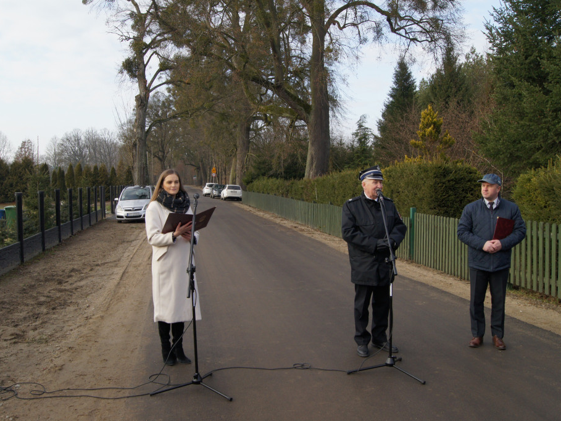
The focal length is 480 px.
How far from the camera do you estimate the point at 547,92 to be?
17.0 m

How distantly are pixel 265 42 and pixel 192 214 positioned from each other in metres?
21.6

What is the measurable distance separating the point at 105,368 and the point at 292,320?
8.38 feet

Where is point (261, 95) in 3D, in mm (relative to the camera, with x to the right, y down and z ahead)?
(-1133, -6785, 28464)

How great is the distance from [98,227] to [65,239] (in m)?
4.87

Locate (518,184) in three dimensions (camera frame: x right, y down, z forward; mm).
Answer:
(4597, -509, 9484)

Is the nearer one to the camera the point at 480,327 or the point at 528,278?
the point at 480,327

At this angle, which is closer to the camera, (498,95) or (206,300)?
(206,300)

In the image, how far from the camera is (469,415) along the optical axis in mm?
3843

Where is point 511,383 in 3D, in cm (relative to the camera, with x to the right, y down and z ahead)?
(212, 158, 449)

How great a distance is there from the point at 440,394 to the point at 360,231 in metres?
1.70

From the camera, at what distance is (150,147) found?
231 feet

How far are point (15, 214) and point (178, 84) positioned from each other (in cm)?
2467

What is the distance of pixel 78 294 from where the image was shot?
8525 mm

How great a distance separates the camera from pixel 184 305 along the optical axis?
4.73 metres

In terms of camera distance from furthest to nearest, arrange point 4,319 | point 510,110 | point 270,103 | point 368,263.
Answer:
point 270,103
point 510,110
point 4,319
point 368,263

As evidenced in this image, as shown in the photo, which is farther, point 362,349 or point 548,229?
point 548,229

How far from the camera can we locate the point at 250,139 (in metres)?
49.7

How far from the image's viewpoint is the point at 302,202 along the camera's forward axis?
23348mm

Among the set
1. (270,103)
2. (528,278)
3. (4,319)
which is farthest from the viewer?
(270,103)

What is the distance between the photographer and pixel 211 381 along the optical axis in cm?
454

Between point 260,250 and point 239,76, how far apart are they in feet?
46.0

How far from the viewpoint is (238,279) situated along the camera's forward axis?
940cm
